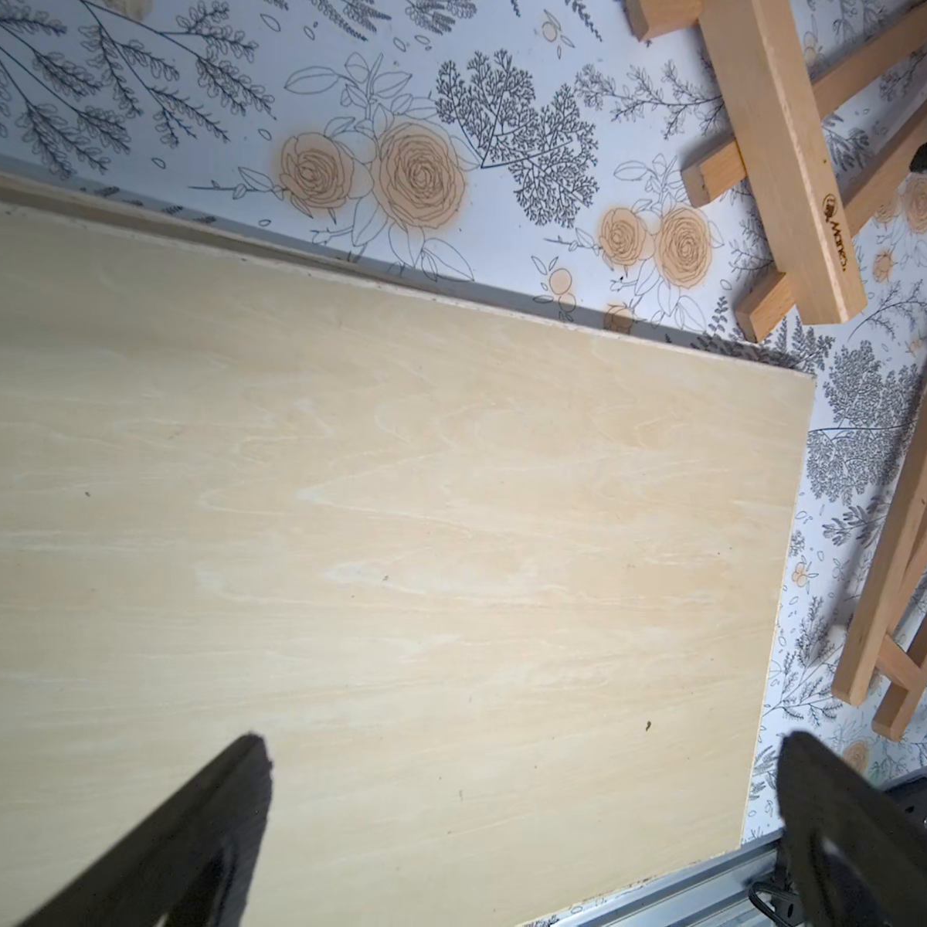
Measure how far the back easel located at (780, 107) sits above or below the gripper's centerline in the wrist view. Answer in cm. Up by 11.6 centimeters
What's the distance from my viewpoint to the back easel located at (780, 107)? Answer in cm. Approximately 24.3 centimeters
The board located at (172, 497): how far in front of the fingers, along the direction the hand points? Answer in cm. Approximately 9.8 centimeters
Tell me whether the back easel located at (780, 107) is left or right of the end effector. Right
